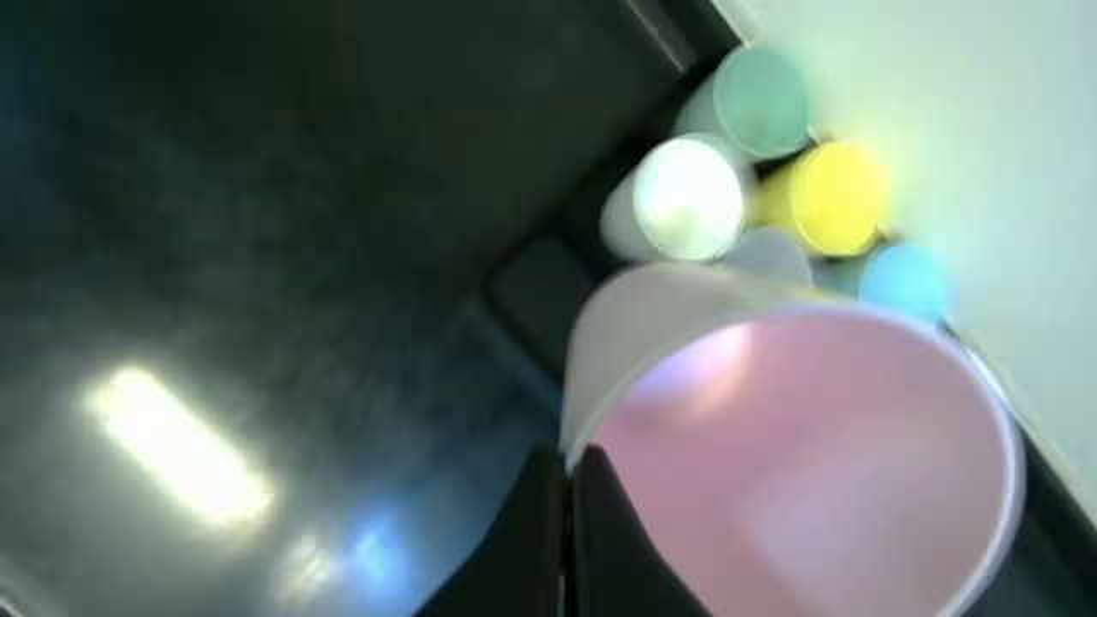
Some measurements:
<question>Sorting items by how far they are from the camera, farthest first, does the yellow cup at pixel column 820, row 197 come after the pink cup at pixel column 801, row 427?
[A] no [B] yes</question>
<answer>[A] no</answer>
<question>If x were measured rightward from the left edge, which of the yellow cup at pixel column 820, row 197 and the image centre would have the higher x, the centre or the object?
[A] the object [B] the centre</question>
<answer>[A] the object</answer>
<question>Would the horizontal pixel coordinate of the centre be smaller than that of the yellow cup at pixel column 820, row 197?
[A] yes [B] no</question>
<answer>[A] yes</answer>
<question>Which way, left or right, should you tell someone standing behind the camera and facing the same way to turn so the pink cup at pixel column 801, row 427 is straight ahead?
[A] left [B] right</question>
<answer>[B] right</answer>
